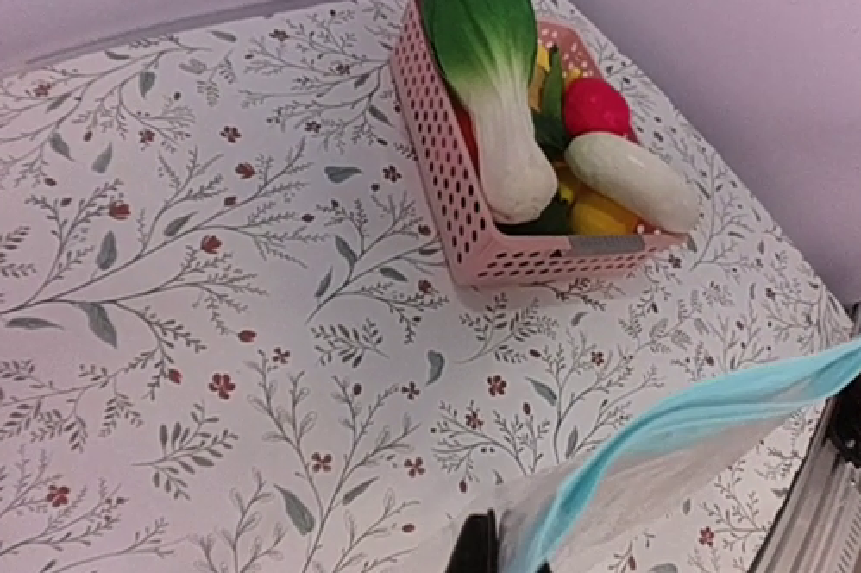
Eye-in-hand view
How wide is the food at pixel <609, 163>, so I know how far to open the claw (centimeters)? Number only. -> 5.3
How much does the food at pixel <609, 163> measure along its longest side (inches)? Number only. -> 5.0
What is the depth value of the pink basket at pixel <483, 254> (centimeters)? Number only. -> 42.2
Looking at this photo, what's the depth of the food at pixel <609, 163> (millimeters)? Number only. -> 480
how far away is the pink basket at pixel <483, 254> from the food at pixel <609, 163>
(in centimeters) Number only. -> 13.9
